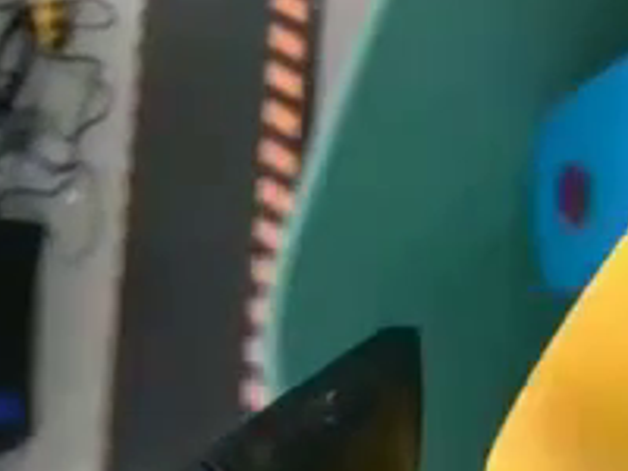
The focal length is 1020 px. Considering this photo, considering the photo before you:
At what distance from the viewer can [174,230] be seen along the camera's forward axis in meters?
1.88

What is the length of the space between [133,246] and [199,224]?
0.675 ft

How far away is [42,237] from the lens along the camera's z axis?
2.25 metres

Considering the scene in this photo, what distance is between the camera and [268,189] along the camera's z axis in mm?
1679

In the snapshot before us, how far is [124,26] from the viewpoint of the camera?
83.01 inches

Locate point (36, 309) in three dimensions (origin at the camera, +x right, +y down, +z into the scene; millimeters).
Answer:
(-541, 147, 2223)

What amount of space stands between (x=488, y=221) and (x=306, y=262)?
0.102ft

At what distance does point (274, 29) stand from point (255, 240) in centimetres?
35.0

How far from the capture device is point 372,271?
0.16 meters

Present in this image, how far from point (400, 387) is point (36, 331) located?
2202 millimetres

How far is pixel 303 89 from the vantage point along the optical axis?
1641mm

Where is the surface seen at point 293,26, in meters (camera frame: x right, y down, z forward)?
(-0.026, -0.339, 1.686)

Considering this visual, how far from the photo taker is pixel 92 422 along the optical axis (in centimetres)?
200.0

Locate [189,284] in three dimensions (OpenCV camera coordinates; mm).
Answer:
(-198, 81, 1811)

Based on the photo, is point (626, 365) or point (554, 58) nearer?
point (626, 365)

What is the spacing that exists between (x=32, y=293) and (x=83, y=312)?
7.58 inches

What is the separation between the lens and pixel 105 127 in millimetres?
2114

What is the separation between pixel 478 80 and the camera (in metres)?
0.16

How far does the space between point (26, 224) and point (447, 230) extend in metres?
2.16
